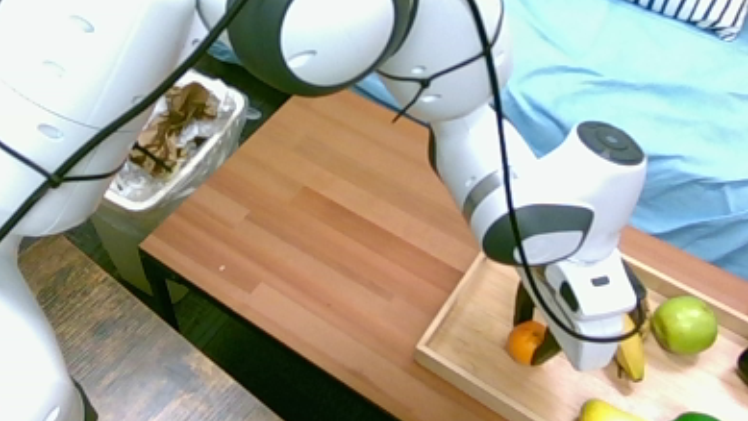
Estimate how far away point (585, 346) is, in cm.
82.8
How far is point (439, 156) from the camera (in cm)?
81.8
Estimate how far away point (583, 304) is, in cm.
80.2
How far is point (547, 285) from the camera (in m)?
0.90
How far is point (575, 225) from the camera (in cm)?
73.5
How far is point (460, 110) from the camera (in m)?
0.57
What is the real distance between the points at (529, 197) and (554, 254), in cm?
6.5
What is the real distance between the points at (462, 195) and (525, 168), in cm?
6.9
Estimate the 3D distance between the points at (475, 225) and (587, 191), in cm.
11.2
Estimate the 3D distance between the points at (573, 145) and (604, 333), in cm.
21.5
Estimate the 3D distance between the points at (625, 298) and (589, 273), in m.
0.04
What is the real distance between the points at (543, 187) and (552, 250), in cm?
6.3
